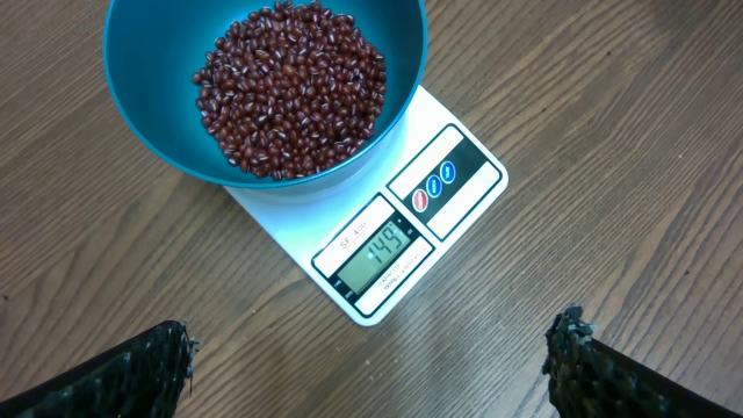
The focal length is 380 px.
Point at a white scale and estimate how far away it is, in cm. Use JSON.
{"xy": [369, 222], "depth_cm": 25.9}
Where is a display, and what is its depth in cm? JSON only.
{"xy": [388, 243], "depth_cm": 26.0}
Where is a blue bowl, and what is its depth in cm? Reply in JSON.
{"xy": [160, 33], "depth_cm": 22.5}
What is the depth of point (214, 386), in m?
0.258
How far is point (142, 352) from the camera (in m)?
0.078
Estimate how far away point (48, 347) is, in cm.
26.1
